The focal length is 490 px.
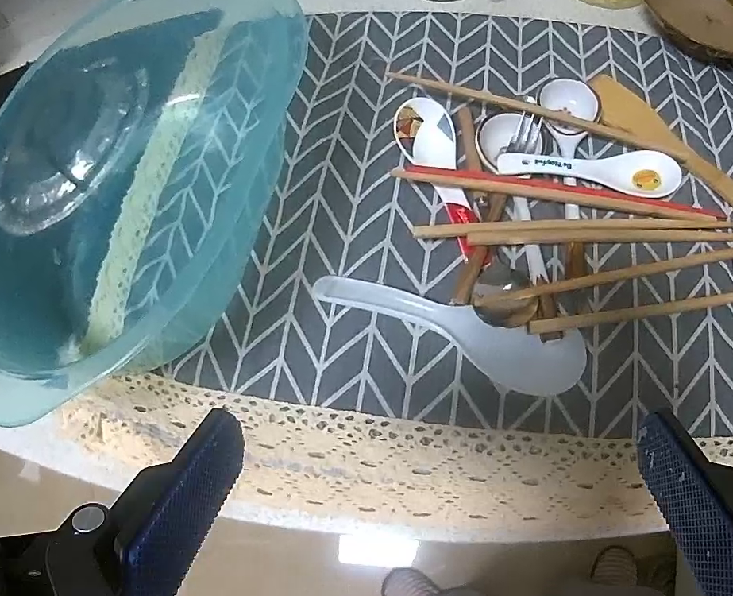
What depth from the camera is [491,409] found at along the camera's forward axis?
0.273 metres

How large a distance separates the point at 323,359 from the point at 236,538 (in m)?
0.943

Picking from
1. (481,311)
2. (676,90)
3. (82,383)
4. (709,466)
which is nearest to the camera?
(709,466)

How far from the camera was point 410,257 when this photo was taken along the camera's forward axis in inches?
12.49

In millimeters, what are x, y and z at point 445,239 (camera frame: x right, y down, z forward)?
(52, -38, 317)

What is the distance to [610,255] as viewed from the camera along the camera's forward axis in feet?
0.965

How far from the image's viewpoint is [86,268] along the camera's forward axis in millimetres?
351

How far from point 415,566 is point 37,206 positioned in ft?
3.156

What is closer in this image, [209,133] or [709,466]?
[709,466]

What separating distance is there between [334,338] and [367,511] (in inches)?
4.23

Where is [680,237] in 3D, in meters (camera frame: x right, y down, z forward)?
(0.216, -0.041, 0.285)

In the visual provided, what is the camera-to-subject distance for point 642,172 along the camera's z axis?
308mm

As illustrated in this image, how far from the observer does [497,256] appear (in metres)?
0.307

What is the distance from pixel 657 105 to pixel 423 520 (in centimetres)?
36.3

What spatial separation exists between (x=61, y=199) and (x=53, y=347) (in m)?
0.142

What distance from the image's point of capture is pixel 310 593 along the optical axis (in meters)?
0.961

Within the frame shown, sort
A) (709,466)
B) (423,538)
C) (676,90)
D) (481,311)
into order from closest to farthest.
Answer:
(709,466), (423,538), (481,311), (676,90)

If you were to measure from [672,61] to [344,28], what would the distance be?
1.016ft

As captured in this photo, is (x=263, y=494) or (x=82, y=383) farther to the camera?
(x=263, y=494)

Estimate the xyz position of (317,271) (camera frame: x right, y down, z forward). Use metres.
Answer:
(-0.033, -0.017, 0.324)

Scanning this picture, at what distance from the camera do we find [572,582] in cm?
83.4

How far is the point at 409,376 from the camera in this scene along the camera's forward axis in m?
0.289

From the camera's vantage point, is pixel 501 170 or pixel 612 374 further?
pixel 501 170
